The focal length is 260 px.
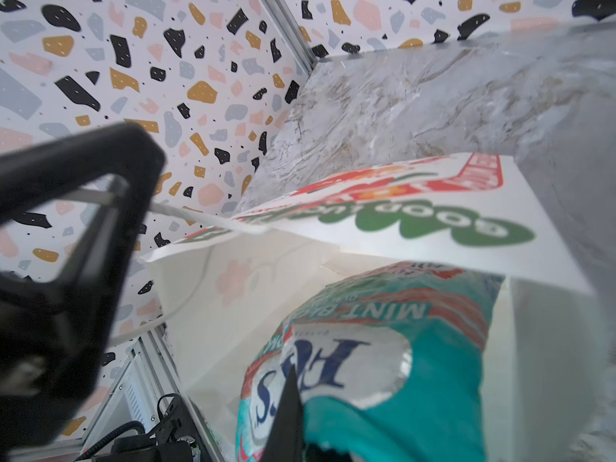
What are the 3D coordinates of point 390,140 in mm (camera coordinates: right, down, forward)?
(137, -141, 430)

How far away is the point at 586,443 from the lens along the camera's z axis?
210mm

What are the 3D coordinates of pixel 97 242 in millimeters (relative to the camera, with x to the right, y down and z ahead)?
(-71, 4, 85)

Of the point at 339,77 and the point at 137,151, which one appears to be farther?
the point at 339,77

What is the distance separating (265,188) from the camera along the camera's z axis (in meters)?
0.565

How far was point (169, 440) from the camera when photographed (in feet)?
1.328

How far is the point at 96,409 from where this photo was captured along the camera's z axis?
0.586 m

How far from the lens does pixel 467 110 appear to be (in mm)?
377

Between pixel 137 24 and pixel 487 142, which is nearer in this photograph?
pixel 487 142

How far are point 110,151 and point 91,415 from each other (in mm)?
788

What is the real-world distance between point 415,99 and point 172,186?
50.9 cm

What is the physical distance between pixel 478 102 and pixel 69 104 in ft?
2.098

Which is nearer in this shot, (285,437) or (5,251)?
(285,437)

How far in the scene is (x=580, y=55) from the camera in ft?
1.061

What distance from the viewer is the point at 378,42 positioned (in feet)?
1.781

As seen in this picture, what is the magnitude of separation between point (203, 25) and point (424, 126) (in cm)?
46.3

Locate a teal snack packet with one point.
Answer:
(401, 360)

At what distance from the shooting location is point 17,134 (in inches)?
15.36
